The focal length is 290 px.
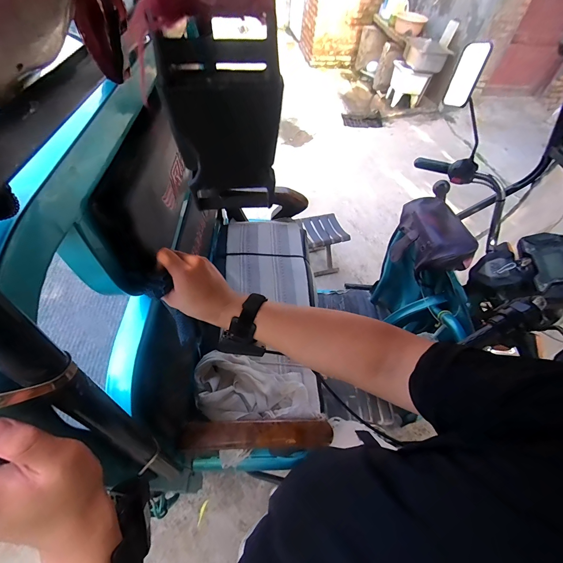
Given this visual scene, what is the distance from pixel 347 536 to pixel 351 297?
1191mm

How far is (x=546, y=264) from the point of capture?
797mm

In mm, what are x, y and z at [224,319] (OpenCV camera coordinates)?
(-80, 53, 412)

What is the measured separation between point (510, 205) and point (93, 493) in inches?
61.13

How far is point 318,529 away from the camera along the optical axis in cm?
31.7

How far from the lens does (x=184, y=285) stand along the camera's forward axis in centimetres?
39.4

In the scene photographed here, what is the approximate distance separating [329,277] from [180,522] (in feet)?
4.438

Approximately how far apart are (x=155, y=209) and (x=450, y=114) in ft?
8.190

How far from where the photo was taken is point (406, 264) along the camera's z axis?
4.222 ft

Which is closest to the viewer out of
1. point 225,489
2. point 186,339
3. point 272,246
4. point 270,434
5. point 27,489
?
point 27,489

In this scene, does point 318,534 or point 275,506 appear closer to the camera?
point 318,534

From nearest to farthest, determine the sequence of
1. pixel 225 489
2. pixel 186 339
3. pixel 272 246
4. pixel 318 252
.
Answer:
pixel 186 339
pixel 272 246
pixel 225 489
pixel 318 252

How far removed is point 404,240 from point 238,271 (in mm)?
563

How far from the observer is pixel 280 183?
7.774ft

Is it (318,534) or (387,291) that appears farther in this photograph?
(387,291)

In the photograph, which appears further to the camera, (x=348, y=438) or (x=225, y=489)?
(x=225, y=489)

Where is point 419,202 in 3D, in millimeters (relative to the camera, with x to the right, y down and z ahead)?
(460, -263, 979)

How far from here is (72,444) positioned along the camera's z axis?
226 mm

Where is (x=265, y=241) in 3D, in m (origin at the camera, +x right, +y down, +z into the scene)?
(-0.058, -0.144, 1.058)

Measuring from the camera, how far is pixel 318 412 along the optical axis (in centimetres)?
69.7

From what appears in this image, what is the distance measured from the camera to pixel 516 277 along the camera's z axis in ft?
2.614

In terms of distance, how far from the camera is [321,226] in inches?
67.32

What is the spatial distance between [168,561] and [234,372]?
0.861m
